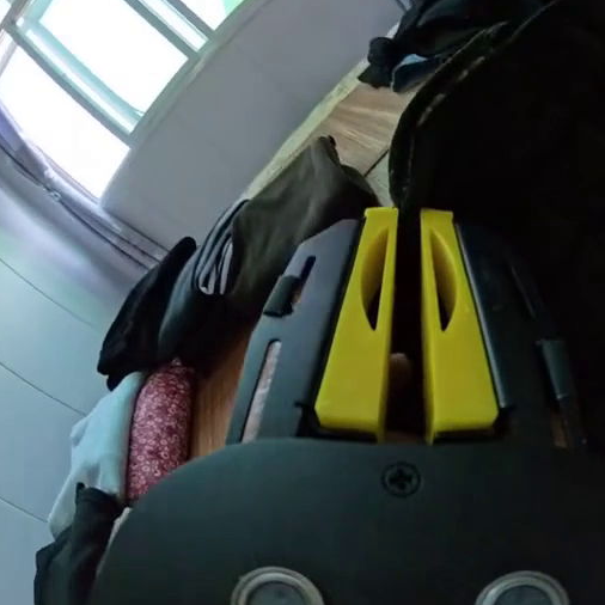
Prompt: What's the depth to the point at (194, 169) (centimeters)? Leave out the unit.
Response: 233.3

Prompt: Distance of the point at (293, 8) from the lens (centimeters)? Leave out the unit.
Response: 179.8

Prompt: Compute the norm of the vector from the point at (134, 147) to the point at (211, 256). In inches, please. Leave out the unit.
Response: 79.3

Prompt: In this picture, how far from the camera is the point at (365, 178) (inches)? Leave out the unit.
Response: 26.2

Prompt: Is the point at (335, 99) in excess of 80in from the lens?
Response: nope

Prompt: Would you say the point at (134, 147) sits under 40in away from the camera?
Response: nope

